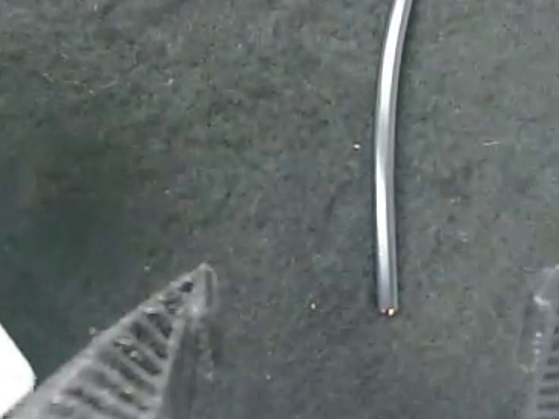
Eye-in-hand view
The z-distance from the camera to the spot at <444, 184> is 0.162 metres.
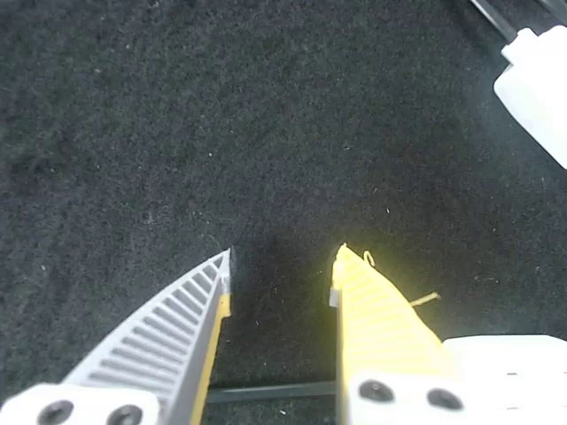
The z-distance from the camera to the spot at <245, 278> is 0.140 metres.
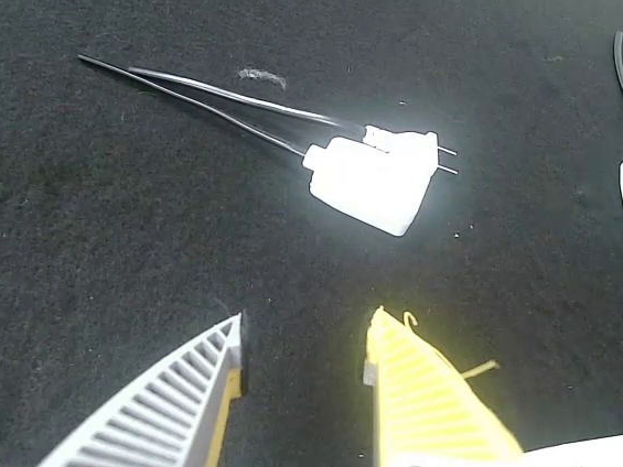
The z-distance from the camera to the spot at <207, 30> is 0.280 metres.
